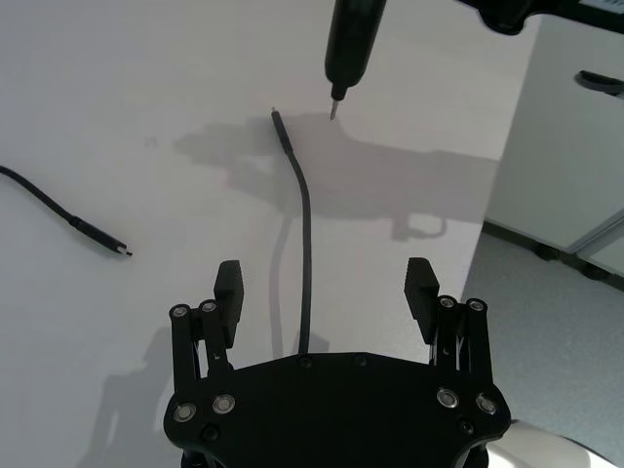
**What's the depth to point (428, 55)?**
361 mm

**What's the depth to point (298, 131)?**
293 mm

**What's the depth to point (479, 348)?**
132 mm

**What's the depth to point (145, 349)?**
205 mm

